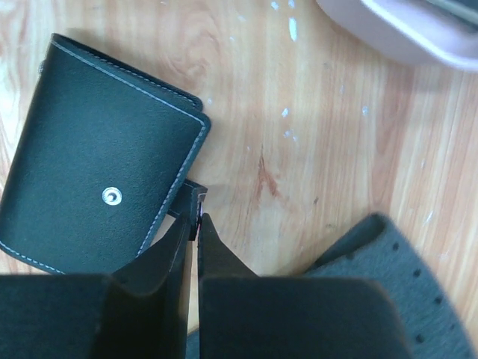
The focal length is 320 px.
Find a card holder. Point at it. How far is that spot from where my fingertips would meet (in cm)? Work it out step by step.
Where the fingertips would meet: pixel (194, 220), depth ≈ 14.9 cm
Card holder: pixel (116, 127), depth ≈ 13.9 cm
Ahead = object depth - fingertip depth = 13.9 - 14.9 = -1.0 cm
Right of the fingertips ≈ -3.3 cm
Down from the fingertips ≈ -4.1 cm
Total distance = √(ahead² + right² + down²) = √((-1.0)² + (-3.3)² + (-4.1)²) = 5.4 cm
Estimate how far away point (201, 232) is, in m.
0.116
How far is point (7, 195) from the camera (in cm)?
15.1
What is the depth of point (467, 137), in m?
0.166
